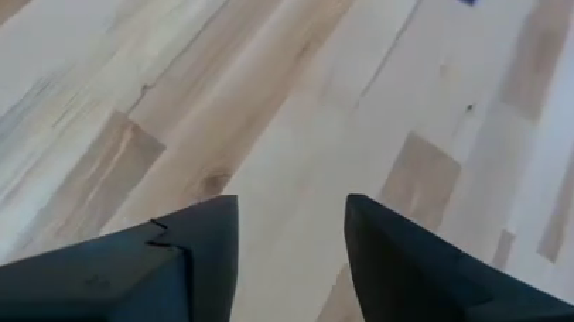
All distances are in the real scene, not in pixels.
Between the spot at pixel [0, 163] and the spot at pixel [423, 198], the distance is 26.8 cm.
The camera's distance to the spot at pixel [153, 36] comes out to 30.2 cm.
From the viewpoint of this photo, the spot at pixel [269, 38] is 33.1 cm away.
